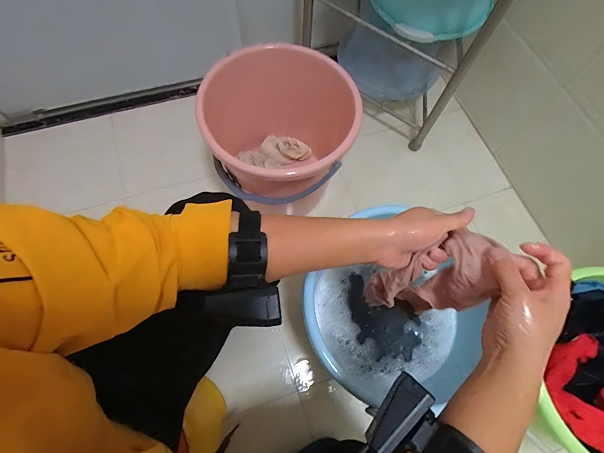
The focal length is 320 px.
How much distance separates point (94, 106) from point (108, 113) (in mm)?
51

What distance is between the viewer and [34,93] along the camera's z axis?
0.913 meters

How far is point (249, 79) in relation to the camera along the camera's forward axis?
2.460 feet

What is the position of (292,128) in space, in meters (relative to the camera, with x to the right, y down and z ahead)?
(-0.028, -0.288, 0.941)

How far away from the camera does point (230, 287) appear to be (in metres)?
0.297

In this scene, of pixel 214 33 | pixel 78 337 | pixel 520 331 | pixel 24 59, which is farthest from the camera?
pixel 214 33

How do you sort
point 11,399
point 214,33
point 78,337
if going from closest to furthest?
point 11,399 < point 78,337 < point 214,33

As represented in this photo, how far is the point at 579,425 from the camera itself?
46.8 cm

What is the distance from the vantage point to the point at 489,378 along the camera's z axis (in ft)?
0.899

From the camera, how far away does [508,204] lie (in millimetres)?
912

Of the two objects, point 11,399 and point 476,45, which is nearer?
point 11,399

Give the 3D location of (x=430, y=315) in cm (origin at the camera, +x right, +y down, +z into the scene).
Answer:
(25.1, 17.3, 62.3)

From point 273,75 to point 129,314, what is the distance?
26.65 inches

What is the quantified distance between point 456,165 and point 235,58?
708 mm

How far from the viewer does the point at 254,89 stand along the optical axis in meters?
0.782

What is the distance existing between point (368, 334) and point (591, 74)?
2.313 ft

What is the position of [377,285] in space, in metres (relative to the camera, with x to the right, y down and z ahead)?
(0.102, 0.080, 0.430)

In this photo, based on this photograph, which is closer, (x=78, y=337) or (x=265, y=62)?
(x=78, y=337)

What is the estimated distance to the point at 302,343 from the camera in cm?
80.2

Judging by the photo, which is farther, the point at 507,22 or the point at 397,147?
the point at 397,147

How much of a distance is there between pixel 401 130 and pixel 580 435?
828 mm

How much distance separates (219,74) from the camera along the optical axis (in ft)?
2.282

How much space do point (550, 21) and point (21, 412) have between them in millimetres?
968
